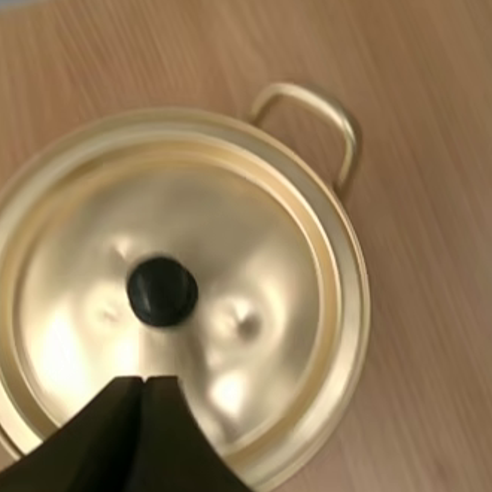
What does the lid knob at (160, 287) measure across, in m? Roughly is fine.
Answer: 0.03 meters
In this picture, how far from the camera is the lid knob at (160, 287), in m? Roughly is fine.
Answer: 0.22 meters
